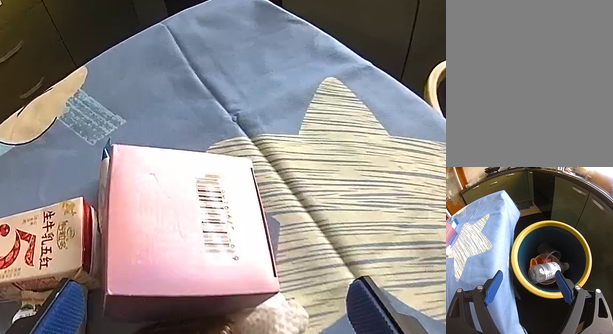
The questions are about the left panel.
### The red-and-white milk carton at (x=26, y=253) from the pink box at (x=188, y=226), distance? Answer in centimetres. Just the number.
12.1

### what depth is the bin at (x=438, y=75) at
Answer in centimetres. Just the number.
31.7

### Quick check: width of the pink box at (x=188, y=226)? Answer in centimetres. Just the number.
7.9

